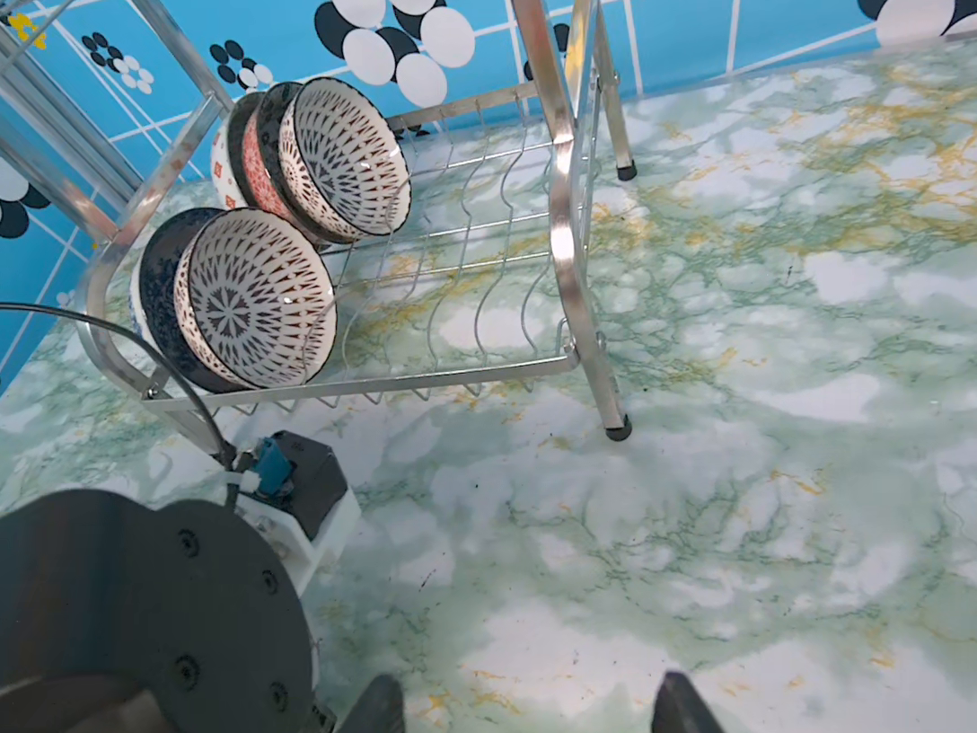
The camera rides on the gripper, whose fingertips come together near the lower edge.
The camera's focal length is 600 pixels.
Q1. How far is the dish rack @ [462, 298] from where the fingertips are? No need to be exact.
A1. Approximately 0.41 m

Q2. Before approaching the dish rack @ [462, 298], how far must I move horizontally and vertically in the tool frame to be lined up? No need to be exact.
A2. 0.04 m to the left, 0.09 m down

